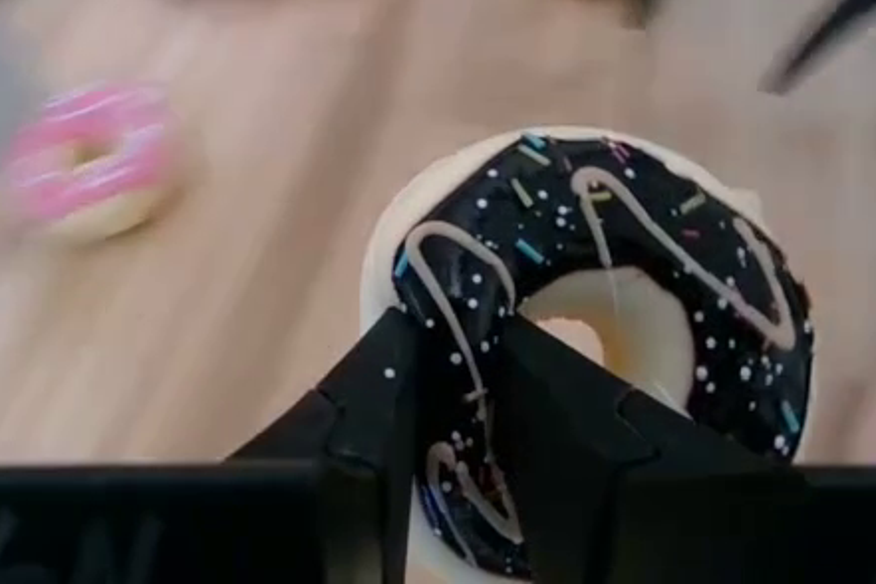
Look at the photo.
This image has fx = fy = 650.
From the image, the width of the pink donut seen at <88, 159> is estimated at 6.9 cm.
